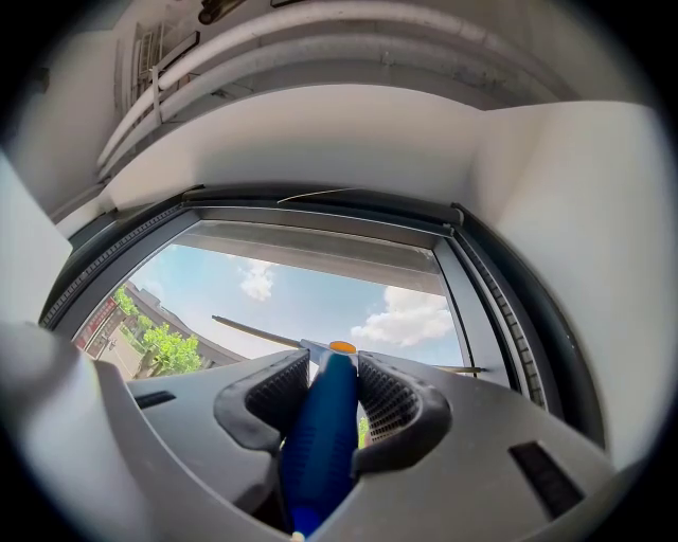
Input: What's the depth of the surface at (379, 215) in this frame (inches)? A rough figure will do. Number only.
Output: 12
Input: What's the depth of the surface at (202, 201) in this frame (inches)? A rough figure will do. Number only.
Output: 14
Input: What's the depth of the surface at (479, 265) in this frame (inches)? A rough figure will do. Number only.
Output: 8
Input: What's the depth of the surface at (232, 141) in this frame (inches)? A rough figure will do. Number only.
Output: 14
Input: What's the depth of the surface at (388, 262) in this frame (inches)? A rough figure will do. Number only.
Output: 16
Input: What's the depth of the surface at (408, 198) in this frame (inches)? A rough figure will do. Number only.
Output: 13
